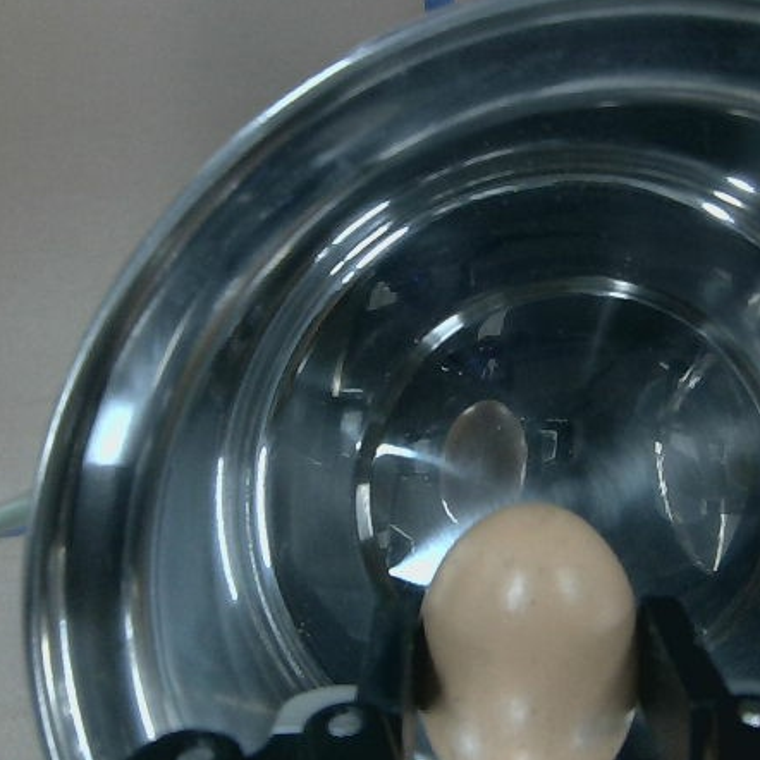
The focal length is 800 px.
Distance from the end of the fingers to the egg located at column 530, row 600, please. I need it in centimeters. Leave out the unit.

3.2

